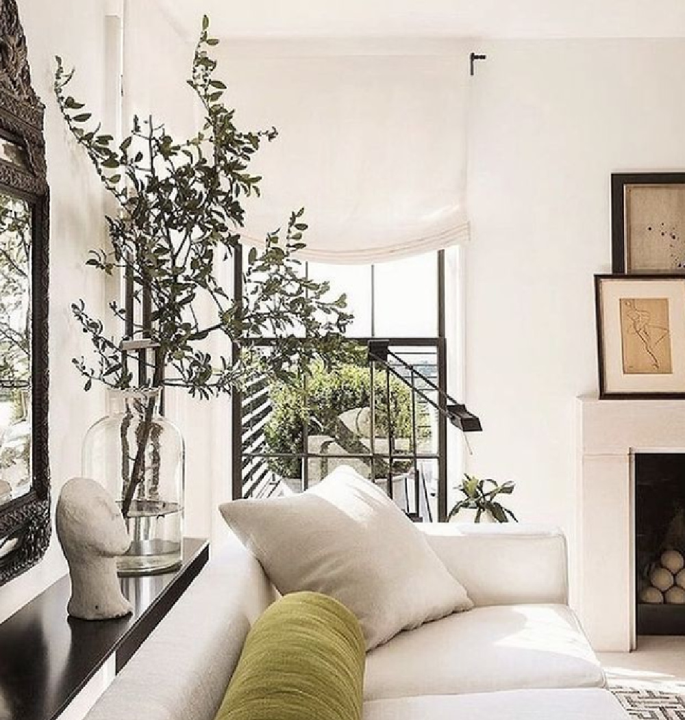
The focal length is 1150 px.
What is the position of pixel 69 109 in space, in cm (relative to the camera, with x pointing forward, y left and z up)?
(302, 72, 66)

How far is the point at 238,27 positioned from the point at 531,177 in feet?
4.49

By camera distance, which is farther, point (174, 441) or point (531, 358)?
point (531, 358)

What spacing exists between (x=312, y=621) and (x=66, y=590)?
817 millimetres

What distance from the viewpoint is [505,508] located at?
4496 millimetres

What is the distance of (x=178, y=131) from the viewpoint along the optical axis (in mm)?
4207

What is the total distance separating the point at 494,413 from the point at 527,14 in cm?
163

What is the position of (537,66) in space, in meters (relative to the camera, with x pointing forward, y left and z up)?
(4.82, -0.82, 1.24)

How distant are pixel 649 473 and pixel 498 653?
91.8 inches

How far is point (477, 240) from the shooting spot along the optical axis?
486 centimetres

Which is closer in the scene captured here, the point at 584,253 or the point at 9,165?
the point at 9,165

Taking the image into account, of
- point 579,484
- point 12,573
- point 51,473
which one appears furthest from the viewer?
point 579,484

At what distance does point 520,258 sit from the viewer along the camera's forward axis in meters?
4.86

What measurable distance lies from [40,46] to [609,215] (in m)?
2.74

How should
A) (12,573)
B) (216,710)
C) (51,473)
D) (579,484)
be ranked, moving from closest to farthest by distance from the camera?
(216,710) → (12,573) → (51,473) → (579,484)

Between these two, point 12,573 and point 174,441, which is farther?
point 174,441

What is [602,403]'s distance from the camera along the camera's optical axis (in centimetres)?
460

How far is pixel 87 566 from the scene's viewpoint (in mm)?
2332

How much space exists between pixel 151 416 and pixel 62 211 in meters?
0.59

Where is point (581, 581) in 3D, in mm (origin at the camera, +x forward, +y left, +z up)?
(4672, -974, -904)

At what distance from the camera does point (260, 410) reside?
201 inches

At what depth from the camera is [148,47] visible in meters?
3.79

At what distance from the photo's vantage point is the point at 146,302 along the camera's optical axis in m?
4.13
